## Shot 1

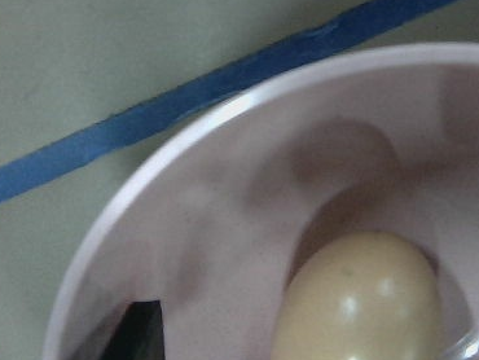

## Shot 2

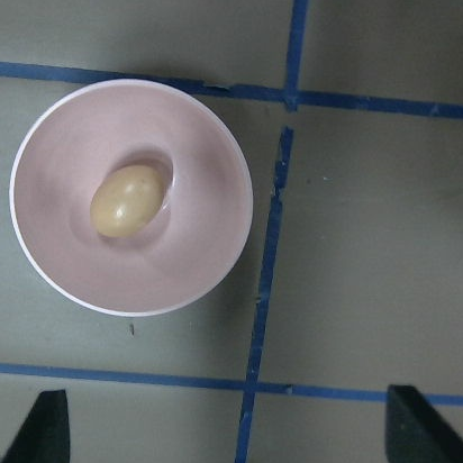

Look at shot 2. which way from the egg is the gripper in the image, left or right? Right.
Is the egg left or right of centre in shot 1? Right.
